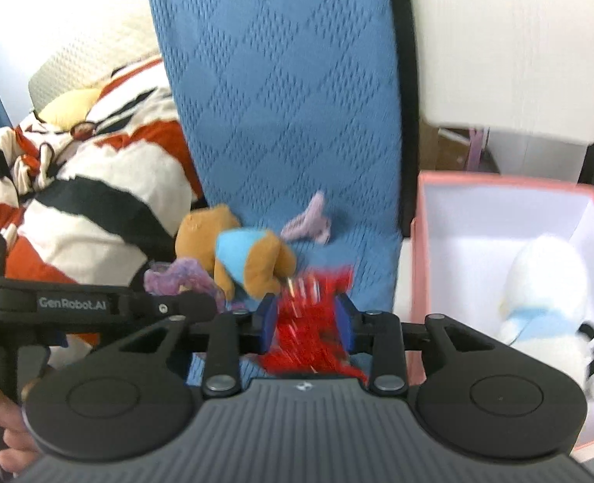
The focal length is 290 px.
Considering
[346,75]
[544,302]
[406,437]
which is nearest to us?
[406,437]

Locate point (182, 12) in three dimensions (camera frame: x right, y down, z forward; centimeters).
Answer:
(-17.2, -33.4, 29.6)

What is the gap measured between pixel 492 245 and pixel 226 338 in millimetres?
427

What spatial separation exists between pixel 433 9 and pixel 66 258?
0.59 metres

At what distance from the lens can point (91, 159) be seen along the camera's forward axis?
0.50 m

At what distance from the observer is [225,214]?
0.45 metres

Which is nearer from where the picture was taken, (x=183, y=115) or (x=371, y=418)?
(x=371, y=418)

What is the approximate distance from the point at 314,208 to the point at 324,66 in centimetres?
19.7

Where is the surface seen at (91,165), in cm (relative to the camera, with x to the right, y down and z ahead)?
(-42.3, -15.5, 46.6)

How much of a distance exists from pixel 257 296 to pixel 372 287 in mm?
153

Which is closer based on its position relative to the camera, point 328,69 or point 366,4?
point 366,4

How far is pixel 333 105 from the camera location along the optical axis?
33.2 cm

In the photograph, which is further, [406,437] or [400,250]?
[400,250]

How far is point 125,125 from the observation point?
0.61 metres

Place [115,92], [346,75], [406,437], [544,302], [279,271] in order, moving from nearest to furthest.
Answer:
[406,437]
[544,302]
[346,75]
[279,271]
[115,92]

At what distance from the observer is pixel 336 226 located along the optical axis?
45.8 cm

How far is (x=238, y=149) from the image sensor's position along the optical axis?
432mm

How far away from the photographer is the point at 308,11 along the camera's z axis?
0.26 metres

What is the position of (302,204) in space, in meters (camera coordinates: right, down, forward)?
(0.009, -0.060, 0.461)

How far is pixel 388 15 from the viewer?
22.8 cm

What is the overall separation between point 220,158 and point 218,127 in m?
0.06

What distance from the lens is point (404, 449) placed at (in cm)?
3.9

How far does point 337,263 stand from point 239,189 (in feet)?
0.70
